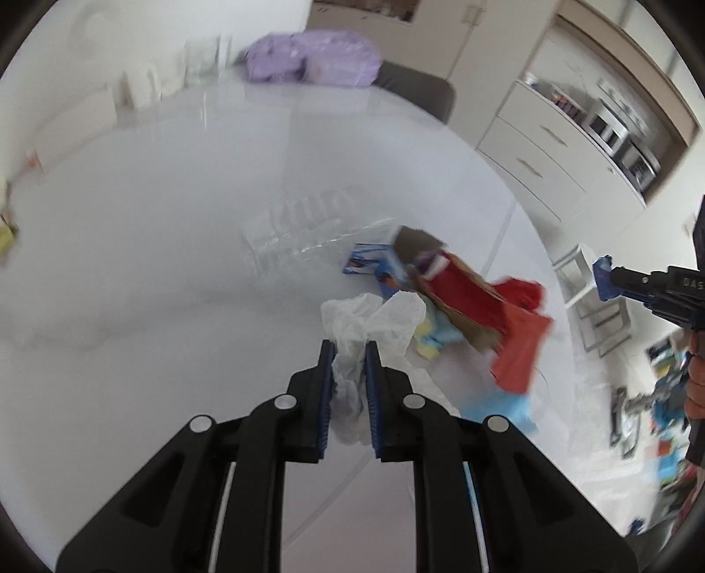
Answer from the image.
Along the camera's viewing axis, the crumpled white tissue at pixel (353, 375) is 4.9 inches out.
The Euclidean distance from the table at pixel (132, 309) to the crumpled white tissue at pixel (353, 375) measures 8.1 inches.
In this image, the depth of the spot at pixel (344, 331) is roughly 5.5 inches.
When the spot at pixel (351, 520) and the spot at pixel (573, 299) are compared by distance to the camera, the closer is the spot at pixel (351, 520).
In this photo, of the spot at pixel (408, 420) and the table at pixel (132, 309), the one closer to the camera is the spot at pixel (408, 420).
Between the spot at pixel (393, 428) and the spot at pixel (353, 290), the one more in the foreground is the spot at pixel (393, 428).
